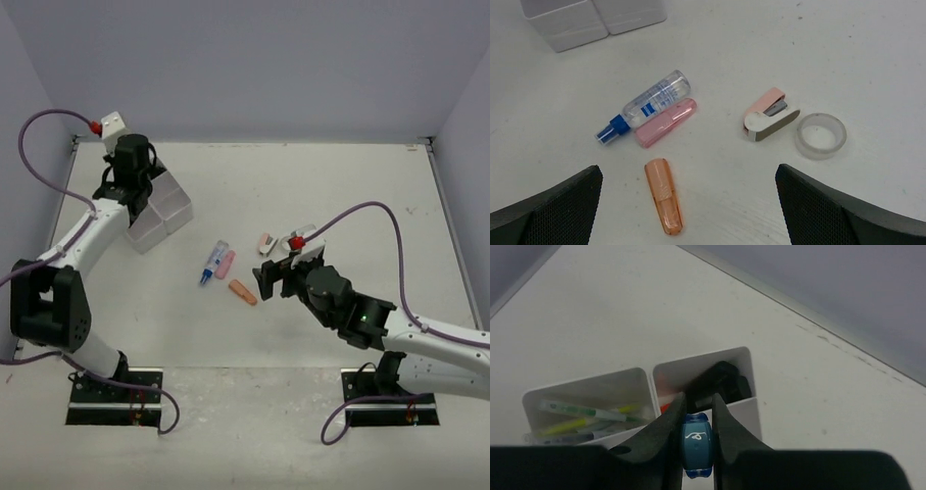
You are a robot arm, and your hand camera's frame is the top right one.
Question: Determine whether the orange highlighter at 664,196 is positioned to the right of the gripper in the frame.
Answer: No.

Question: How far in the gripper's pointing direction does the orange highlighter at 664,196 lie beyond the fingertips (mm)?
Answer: 68

